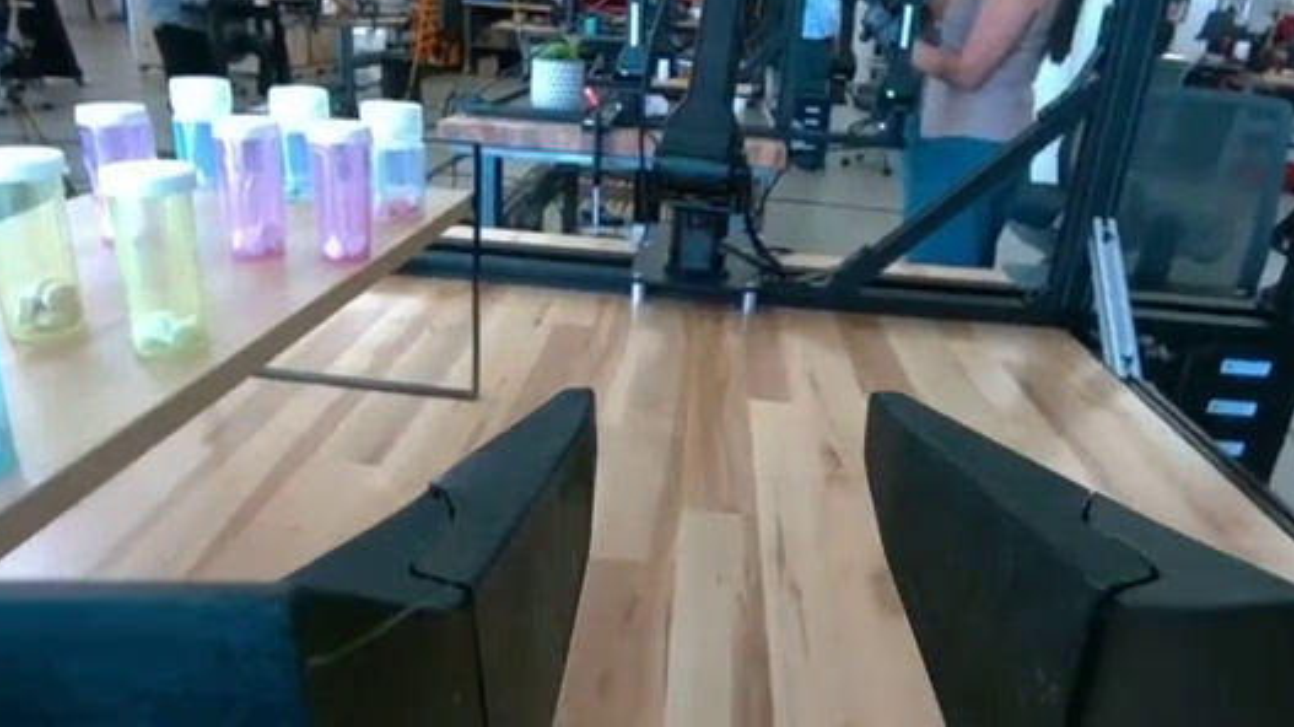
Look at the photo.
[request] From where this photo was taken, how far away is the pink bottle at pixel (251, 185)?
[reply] I'd say 35.0 centimeters.
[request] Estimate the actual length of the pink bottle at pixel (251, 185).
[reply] I'd put the pink bottle at pixel (251, 185) at 6.3 centimeters.
